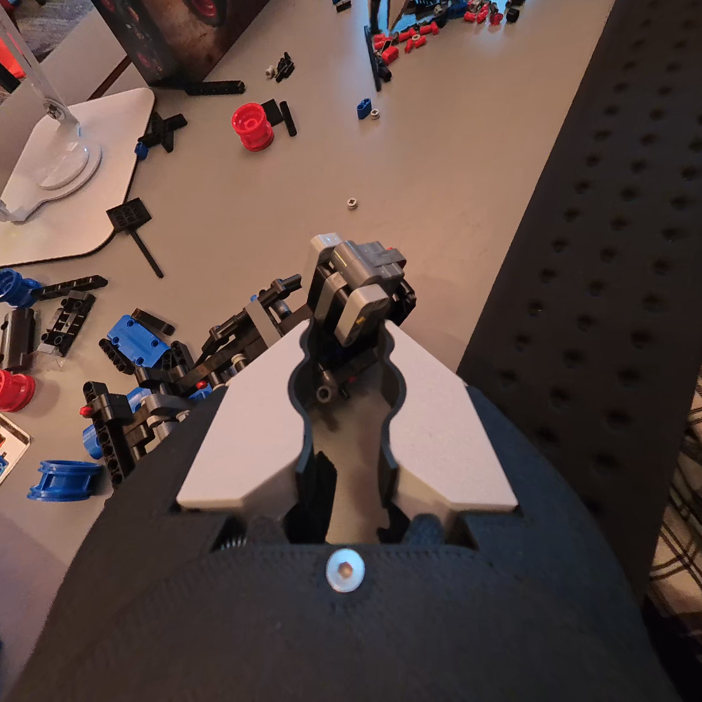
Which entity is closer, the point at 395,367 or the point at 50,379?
the point at 395,367

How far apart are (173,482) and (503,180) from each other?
0.867 feet

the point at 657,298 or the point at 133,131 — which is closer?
the point at 657,298

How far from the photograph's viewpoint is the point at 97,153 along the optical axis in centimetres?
32.2

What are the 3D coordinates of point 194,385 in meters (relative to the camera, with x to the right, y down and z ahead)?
(-0.085, 0.019, 0.166)

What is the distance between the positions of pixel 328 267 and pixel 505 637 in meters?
0.125

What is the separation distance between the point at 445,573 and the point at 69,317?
325 mm

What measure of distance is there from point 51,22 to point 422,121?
12.567ft

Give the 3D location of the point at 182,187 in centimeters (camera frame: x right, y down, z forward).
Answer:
(-15.8, -15.3, 29.1)

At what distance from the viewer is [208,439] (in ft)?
0.247

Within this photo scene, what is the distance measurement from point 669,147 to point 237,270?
288mm

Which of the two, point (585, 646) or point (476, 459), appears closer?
point (585, 646)

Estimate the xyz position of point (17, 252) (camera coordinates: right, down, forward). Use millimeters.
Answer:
(-326, -96, 300)

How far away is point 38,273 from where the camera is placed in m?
0.290

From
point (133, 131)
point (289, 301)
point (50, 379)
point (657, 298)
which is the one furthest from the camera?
point (133, 131)

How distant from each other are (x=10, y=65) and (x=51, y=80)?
115.18 inches

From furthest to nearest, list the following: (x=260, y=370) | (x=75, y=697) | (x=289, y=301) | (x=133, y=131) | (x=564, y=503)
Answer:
(x=133, y=131) → (x=289, y=301) → (x=260, y=370) → (x=564, y=503) → (x=75, y=697)

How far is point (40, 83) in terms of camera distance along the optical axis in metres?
0.315

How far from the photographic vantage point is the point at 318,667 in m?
0.039

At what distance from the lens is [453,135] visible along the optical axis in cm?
24.8

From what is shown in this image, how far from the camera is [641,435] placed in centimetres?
13.9

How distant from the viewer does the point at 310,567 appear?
0.160 feet

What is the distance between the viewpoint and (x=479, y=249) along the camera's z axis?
0.210 metres
